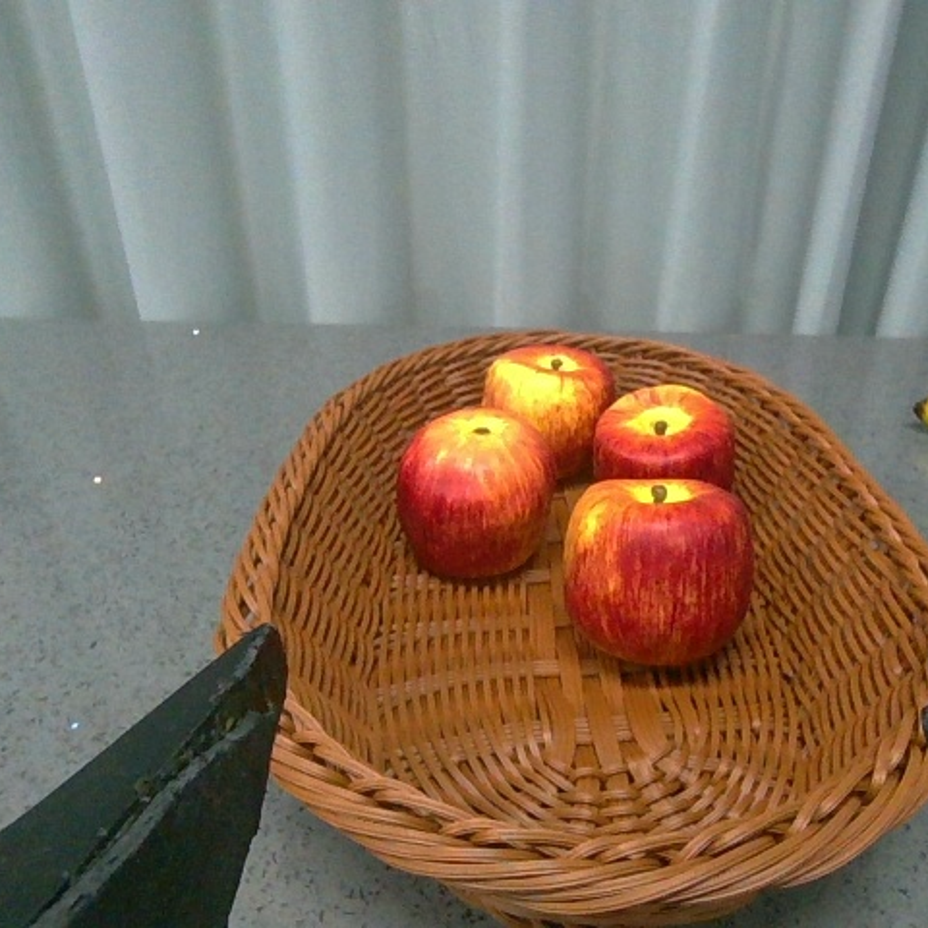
Compute the lateral displacement of the apple basket seen at (540, 774) from the center of the fingertips. Report lengths in m. Return JSON. Use signs: + is right.
Answer: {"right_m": -0.004}
